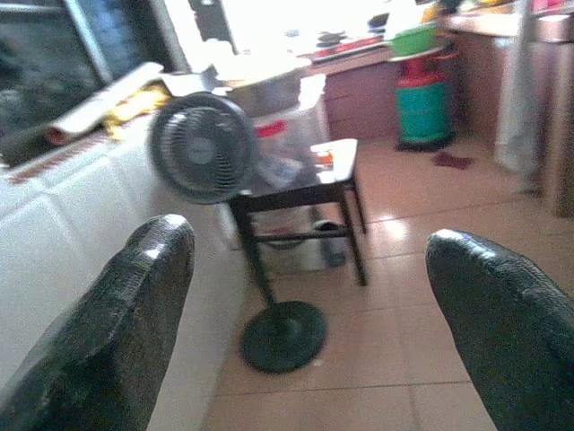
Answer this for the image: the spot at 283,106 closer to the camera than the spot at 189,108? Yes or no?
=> no
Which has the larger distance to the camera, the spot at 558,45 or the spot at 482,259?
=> the spot at 558,45
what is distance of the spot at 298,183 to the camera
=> 1088mm
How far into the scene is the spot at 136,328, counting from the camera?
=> 64mm
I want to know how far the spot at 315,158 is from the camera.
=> 1057mm
